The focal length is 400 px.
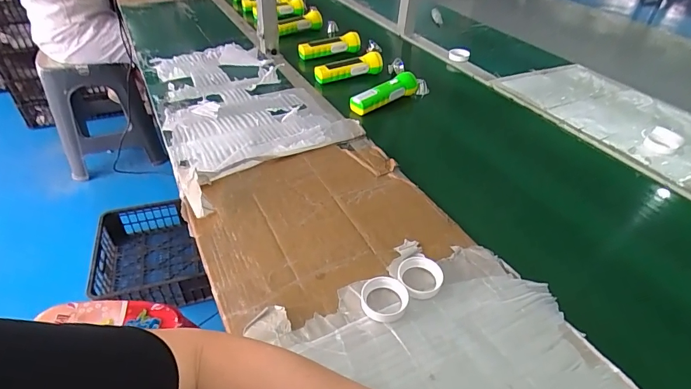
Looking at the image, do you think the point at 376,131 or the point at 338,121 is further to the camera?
the point at 376,131

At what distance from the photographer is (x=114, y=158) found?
1451 millimetres

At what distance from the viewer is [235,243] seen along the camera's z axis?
517 mm

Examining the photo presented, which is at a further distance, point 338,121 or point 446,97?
point 446,97

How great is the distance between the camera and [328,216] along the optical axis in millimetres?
572

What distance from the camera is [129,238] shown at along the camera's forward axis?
4.301 ft

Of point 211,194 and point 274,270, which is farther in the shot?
point 211,194

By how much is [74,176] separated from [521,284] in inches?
58.31

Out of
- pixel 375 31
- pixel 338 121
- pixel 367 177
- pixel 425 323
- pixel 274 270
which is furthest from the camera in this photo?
pixel 375 31

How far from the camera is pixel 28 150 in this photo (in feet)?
4.68

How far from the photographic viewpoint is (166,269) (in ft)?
4.32

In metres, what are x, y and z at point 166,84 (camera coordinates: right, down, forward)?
(-0.328, -0.201, 0.735)

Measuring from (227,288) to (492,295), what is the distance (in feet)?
1.02

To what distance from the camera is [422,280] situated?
0.49m

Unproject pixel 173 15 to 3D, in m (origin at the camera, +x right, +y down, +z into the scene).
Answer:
(-0.388, -0.402, 0.899)

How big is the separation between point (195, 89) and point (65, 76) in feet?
1.85

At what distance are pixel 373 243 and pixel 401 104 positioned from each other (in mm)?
372

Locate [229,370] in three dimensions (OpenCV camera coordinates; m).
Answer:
(-0.079, 0.120, 0.273)

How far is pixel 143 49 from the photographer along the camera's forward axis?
76.5cm

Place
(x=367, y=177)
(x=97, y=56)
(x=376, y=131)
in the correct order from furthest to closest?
(x=97, y=56) > (x=376, y=131) > (x=367, y=177)

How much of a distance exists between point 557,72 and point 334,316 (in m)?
0.74

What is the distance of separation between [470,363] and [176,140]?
0.53 metres

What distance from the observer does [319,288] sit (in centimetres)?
47.7
